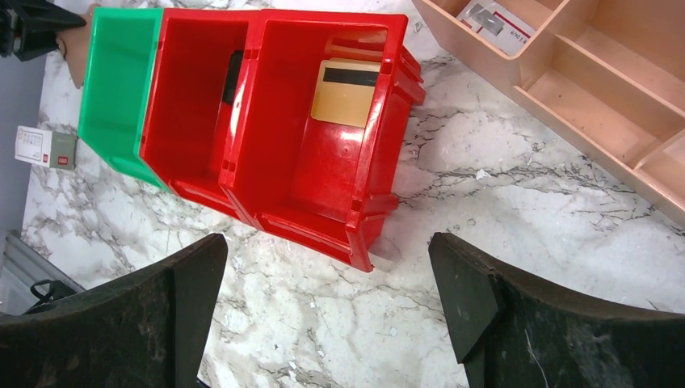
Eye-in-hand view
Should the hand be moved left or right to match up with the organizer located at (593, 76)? right
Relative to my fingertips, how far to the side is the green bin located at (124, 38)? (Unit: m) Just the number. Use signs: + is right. -0.234
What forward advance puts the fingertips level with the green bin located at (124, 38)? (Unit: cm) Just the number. 30.1
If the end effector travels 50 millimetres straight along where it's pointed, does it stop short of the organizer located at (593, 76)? yep
